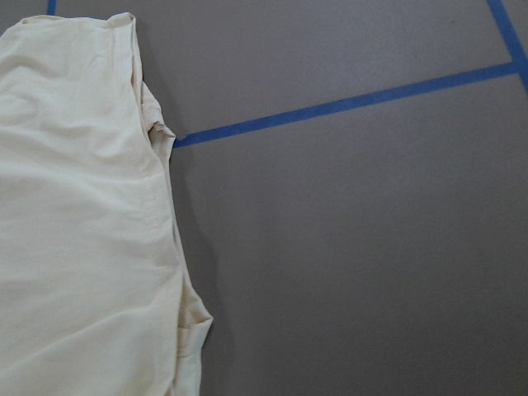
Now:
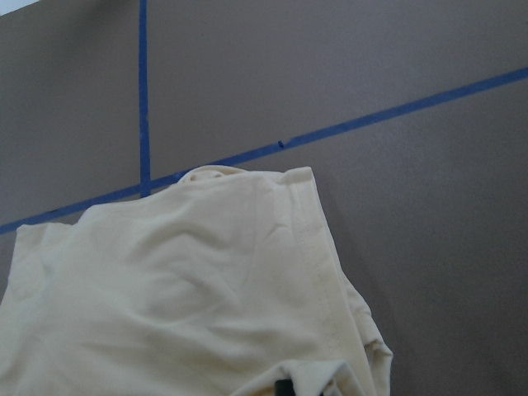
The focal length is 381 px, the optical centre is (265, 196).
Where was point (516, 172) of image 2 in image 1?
[397, 199]
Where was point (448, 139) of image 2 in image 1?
[339, 153]
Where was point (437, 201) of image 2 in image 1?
[314, 223]
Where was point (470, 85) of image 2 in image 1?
[376, 90]
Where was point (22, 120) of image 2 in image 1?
out of view
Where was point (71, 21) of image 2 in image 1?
out of view
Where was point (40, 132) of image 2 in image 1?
out of view
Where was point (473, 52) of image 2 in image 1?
[389, 49]
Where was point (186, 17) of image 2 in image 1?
out of view
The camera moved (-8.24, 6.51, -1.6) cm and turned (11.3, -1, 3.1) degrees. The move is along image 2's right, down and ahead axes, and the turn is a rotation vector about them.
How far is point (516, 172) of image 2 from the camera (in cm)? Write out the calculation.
Match in image 1: (397, 199)
Lens distortion: small
Corrected for the turn = (397, 199) rotated by (-11.3, 1, -3.1) degrees = (409, 268)
Parallax in x = 409 - 516 = -107 px
Pixels from centre = 409 - 265 = 144 px
Depth = (focal length × move right - pixels from centre × move ahead) / parallax = (381 × (-8.24) - 144 × (-1.6)) / (-107) = (-3139.44 - (-230.4)) / (-107) = -2909.04 / (-107) = 27.2 cm
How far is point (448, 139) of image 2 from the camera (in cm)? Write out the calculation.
Match in image 1: (339, 153)
Lens distortion: small
Corrected for the turn = (339, 153) rotated by (-11.3, 1, -3.1) degrees = (345, 224)
Parallax in x = 345 - 448 = -103 px
Pixels from centre = 345 - 265 = 80 px
Depth = (focal length × move right - pixels from centre × move ahead) / parallax = (381 × (-8.24) - 80 × (-1.6)) / (-103) = (-3139.44 - (-128)) / (-103) = -3011.44 / (-103) = 29.2 cm
